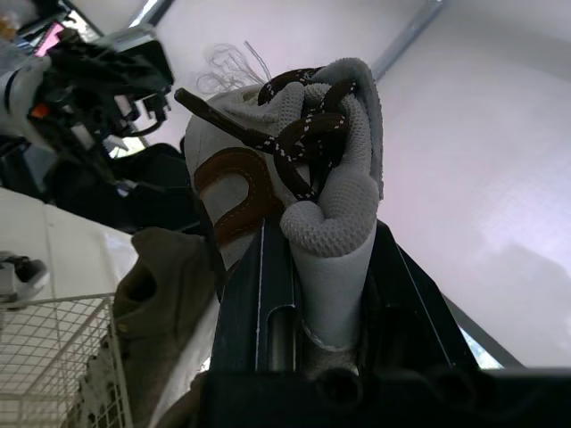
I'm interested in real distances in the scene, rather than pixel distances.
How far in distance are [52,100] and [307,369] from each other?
8.80 inches

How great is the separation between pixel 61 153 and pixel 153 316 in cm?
14.9

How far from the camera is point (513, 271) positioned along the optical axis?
0.82 metres

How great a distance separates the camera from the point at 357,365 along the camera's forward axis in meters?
0.07

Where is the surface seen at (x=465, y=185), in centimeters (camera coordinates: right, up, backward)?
(47.4, 8.4, -90.6)

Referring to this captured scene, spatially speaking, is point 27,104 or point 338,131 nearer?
point 338,131

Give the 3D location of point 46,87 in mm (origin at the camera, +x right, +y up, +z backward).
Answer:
(-148, 81, -215)

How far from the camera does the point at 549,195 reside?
810 millimetres

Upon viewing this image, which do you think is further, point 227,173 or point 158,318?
point 158,318

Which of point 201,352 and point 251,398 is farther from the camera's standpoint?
point 201,352

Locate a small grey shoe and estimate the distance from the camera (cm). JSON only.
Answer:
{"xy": [285, 168], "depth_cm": 7.9}

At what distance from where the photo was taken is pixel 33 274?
0.49 meters

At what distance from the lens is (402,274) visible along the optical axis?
0.07m

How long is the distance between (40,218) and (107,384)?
1.749 feet

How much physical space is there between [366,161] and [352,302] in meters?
0.03

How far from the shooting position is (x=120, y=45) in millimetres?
253

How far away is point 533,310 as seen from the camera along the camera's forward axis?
782 millimetres

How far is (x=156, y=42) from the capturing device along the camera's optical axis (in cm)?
26.3
